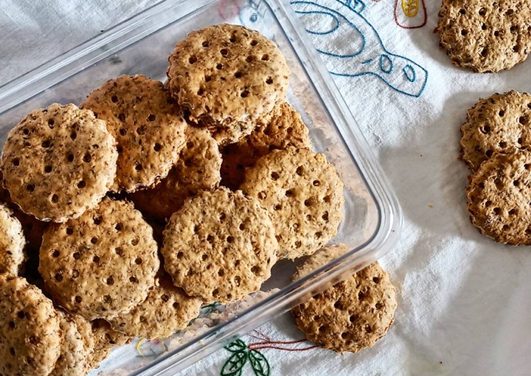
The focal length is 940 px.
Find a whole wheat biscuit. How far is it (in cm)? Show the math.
Position in the image: (100, 260)
Edges: (51, 294), (150, 227)
Span in pixels = √((150 - 51)² + (294 - 227)²) = 120 px
Physical span ≈ 5.9 cm
Depth = focal length · physical span / span in pixels = 940 · 5.9 / 120 = 46.2 cm
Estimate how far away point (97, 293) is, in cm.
46.3
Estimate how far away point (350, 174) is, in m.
0.523
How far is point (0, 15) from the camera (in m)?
0.536
